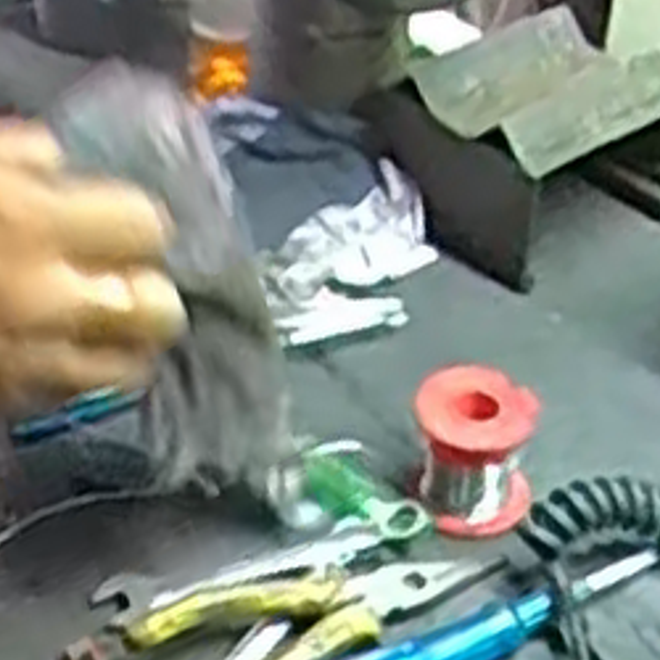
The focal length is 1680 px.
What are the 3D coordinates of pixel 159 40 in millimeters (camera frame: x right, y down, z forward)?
(-112, -191, 1111)

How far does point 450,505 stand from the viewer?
2.473 ft

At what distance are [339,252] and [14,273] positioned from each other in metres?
0.366

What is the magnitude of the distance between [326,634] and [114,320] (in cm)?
18.0

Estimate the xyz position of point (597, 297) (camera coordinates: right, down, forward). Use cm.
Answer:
(13.8, -1.7, 89.7)

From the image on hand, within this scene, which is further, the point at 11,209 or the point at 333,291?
the point at 333,291

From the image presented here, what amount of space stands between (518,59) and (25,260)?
446mm

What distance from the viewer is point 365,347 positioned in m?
0.848

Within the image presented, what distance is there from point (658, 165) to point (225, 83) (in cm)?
25.1

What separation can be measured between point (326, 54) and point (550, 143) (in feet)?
0.436

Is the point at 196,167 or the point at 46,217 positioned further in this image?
the point at 196,167

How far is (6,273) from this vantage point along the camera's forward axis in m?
0.546

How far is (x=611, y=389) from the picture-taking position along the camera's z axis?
84.7 cm

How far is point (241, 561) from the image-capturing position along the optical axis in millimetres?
716

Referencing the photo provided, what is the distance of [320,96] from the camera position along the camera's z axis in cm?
94.0

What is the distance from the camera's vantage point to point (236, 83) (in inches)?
39.39

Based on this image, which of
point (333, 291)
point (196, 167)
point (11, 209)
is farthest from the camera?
point (333, 291)

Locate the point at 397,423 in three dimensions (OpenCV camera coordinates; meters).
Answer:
(0.033, 0.046, 0.836)

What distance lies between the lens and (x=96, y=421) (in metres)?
0.806

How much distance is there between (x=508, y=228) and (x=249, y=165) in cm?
15.4

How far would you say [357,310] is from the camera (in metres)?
0.857

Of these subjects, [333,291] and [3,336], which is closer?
[3,336]

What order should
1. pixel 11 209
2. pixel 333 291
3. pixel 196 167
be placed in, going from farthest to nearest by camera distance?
pixel 333 291
pixel 196 167
pixel 11 209
